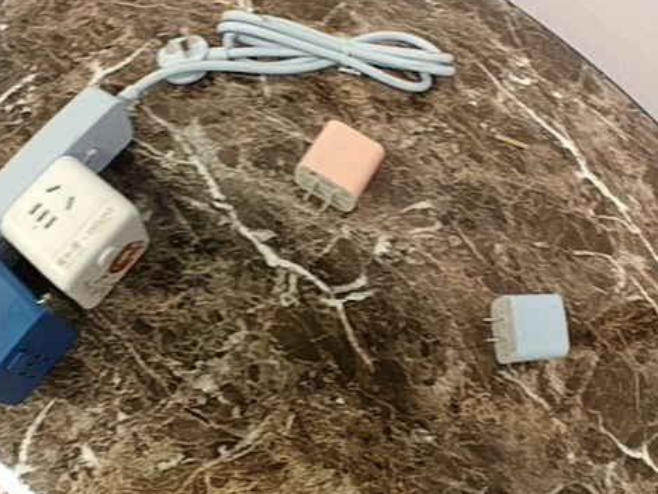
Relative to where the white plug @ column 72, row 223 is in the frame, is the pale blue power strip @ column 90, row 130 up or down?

up

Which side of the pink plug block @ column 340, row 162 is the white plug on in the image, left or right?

left

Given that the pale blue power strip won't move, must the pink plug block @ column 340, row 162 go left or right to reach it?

left

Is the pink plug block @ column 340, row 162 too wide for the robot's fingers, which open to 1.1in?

yes

